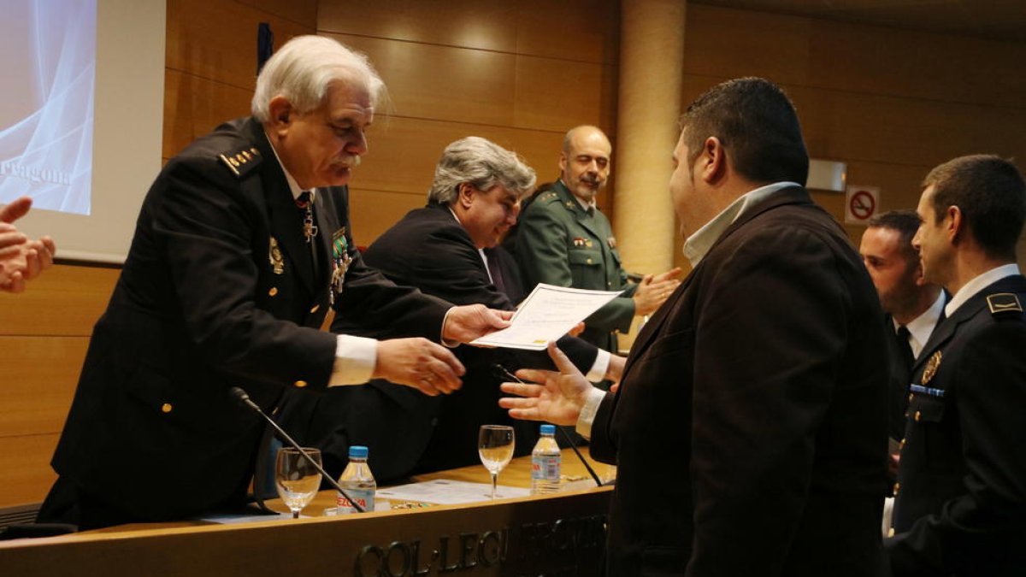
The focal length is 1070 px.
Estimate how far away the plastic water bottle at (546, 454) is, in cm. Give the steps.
Opposite edges: (547, 424), (545, 493)
Real size ~ 16.7 cm
Apparent size = sqrt((547 - 545)**2 + (493 - 424)**2) = 69 px
Distance from the camera = focal length * real size / apparent size = 1070 * 16.7 / 69 = 259.0 cm
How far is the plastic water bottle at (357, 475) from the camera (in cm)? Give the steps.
Opposite edges: (356, 445), (355, 512)
Real size ~ 14.0 cm
Apparent size = sqrt((356 - 355)**2 + (512 - 445)**2) = 67 px
Distance from the camera = focal length * real size / apparent size = 1070 * 14.0 / 67 = 223.6 cm
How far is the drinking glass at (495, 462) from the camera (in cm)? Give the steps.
Opposite edges: (495, 425), (495, 499)
Real size ~ 17.5 cm
Apparent size = 499 - 425 = 74 px
Distance from the camera = focal length * real size / apparent size = 1070 * 17.5 / 74 = 253.0 cm
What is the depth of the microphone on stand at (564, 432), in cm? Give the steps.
Opposite edges: (505, 369), (604, 483)
Real size ~ 35.4 cm
Apparent size = sqrt((604 - 505)**2 + (483 - 369)**2) = 151 px
Distance from the camera = focal length * real size / apparent size = 1070 * 35.4 / 151 = 250.8 cm
